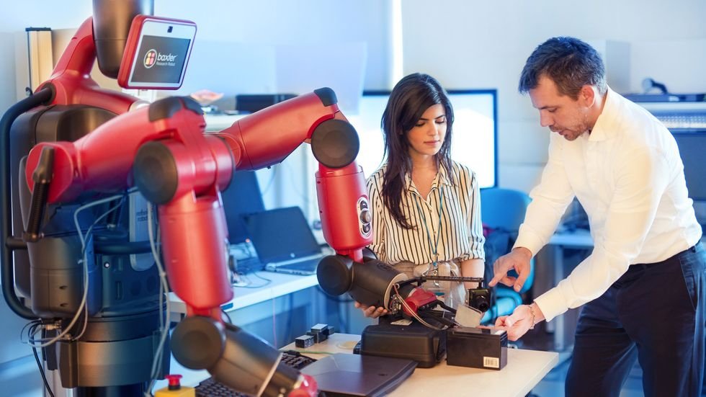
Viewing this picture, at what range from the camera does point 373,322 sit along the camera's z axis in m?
3.40

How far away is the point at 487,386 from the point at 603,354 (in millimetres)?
778

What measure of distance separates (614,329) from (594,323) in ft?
0.18

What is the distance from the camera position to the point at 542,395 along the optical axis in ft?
11.6

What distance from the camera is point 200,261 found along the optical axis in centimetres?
114

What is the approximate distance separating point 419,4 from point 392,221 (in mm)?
2544

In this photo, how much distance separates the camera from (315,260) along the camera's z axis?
3445 mm

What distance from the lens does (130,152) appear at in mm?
1190

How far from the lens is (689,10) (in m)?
4.02

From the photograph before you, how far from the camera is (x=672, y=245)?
7.36ft

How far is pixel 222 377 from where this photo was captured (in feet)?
3.85

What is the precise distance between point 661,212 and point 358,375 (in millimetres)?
1032

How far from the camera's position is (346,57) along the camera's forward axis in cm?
362

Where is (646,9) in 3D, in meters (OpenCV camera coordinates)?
(1.47, -0.94, 4.12)

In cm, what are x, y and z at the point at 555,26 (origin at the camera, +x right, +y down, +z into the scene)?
(106, -90, 432)

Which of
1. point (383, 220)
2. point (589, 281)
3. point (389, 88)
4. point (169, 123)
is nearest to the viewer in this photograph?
point (169, 123)

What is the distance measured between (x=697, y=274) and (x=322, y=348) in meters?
1.06

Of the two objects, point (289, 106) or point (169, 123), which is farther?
point (289, 106)

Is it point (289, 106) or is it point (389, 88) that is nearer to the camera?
point (289, 106)

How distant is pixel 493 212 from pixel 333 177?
270 centimetres

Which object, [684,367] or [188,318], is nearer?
[188,318]

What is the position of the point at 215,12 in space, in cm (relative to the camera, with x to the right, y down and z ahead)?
(-60, -81, 359)

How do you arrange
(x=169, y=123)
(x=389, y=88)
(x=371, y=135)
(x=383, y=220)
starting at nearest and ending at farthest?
(x=169, y=123) < (x=383, y=220) < (x=371, y=135) < (x=389, y=88)
